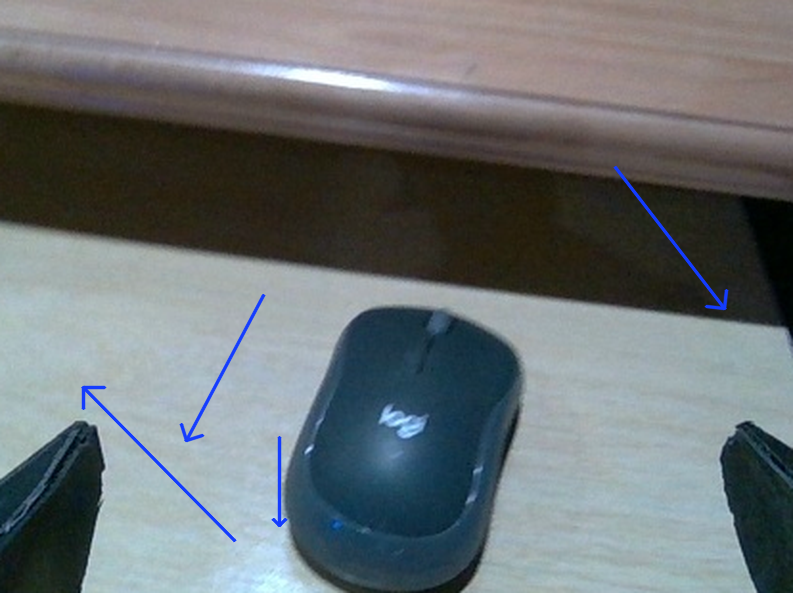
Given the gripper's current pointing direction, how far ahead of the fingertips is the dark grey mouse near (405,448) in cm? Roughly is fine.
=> 7 cm in the pointing direction.
